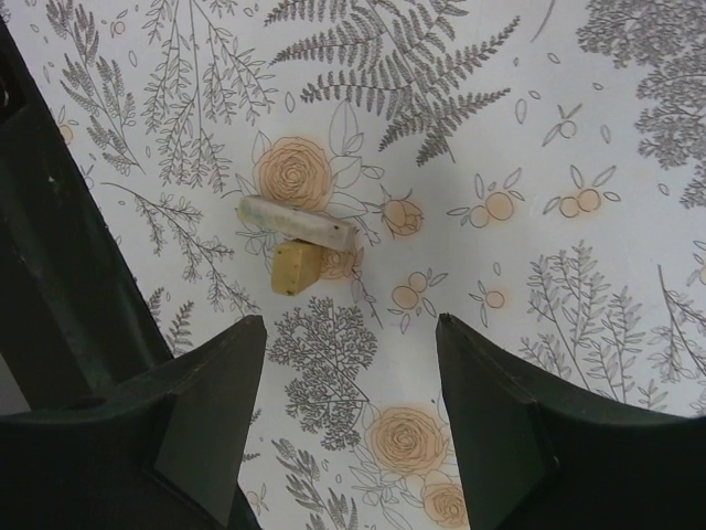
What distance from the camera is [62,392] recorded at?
277mm

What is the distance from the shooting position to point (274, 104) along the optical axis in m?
0.210

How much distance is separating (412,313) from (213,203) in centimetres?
11.7

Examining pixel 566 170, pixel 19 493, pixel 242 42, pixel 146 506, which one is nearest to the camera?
pixel 19 493

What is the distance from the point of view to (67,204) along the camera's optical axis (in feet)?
0.820

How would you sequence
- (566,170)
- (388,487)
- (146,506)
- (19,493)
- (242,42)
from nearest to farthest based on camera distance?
(19,493), (146,506), (566,170), (242,42), (388,487)

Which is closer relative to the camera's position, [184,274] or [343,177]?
[343,177]

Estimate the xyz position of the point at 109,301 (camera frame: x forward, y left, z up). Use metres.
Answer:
(0.255, 0.145, -0.019)

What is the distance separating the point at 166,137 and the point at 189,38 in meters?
0.050

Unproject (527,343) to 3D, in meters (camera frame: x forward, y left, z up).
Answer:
(0.202, -0.082, -0.035)

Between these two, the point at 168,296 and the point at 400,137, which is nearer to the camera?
the point at 400,137

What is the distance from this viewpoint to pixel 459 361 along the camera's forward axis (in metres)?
0.117

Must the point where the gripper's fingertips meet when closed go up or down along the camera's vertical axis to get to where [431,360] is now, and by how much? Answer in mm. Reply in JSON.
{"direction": "down", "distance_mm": 26}

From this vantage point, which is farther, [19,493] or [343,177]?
[343,177]

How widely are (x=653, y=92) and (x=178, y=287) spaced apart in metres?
0.243

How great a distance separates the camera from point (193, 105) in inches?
8.65

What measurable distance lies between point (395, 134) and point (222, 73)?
0.092 meters

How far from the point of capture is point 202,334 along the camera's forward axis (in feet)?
0.800

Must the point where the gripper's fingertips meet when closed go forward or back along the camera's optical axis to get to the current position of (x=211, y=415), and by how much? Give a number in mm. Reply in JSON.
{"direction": "back", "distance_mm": 54}

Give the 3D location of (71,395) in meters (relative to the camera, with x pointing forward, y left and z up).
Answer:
(0.276, 0.182, -0.081)

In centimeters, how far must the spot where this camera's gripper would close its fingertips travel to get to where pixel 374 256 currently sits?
6.9

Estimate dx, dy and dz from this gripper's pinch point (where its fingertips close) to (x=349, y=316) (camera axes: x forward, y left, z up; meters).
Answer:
(0.072, 0.001, -0.004)

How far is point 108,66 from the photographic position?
0.745 feet

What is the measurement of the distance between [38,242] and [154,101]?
0.119m

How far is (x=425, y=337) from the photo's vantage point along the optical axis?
0.213m

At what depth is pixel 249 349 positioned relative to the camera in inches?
5.10

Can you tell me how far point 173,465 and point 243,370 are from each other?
0.046 m
